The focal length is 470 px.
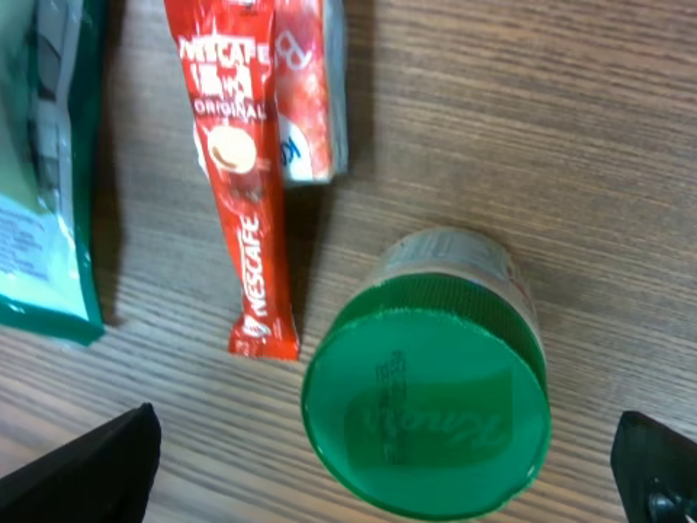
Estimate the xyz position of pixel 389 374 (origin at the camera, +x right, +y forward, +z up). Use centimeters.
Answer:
(1.1, 11.9, -2.8)

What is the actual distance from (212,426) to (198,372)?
1.30 inches

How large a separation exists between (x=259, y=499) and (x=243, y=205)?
178mm

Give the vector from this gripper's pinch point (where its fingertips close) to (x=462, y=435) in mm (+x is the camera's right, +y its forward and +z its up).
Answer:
(22, 24, -10)

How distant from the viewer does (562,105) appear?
161 mm

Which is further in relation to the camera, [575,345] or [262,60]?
[575,345]

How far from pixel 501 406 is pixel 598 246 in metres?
0.092

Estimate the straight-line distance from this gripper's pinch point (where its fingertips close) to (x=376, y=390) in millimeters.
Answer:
27

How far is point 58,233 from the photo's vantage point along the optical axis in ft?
0.744

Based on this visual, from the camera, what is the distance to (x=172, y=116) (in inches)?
8.18

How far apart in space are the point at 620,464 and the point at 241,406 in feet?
0.644

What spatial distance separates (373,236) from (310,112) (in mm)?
58

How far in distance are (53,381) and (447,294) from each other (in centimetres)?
26.4

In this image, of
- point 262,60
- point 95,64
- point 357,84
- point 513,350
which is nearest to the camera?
point 513,350

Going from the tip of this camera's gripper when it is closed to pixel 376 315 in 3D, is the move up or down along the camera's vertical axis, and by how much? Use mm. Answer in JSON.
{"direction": "up", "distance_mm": 21}

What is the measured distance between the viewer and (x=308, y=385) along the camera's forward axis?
127mm

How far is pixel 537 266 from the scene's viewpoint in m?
0.181

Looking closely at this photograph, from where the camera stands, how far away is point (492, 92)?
6.55 inches

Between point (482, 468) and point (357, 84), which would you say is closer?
point (482, 468)

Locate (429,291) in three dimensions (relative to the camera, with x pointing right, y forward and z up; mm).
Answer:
(21, 119, -8)

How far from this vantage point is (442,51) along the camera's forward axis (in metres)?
0.168

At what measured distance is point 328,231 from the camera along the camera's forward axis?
7.97 inches

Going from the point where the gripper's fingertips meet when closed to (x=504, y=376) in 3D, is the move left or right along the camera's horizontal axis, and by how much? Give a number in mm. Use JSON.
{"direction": "right", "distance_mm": 30}

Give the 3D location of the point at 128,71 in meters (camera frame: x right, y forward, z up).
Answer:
(-0.093, 0.207, 0.081)

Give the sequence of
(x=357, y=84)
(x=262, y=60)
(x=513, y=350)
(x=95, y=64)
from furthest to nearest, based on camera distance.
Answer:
(x=95, y=64) → (x=357, y=84) → (x=262, y=60) → (x=513, y=350)

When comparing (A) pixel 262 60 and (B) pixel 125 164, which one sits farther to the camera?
(B) pixel 125 164

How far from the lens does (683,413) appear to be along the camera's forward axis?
0.181 meters
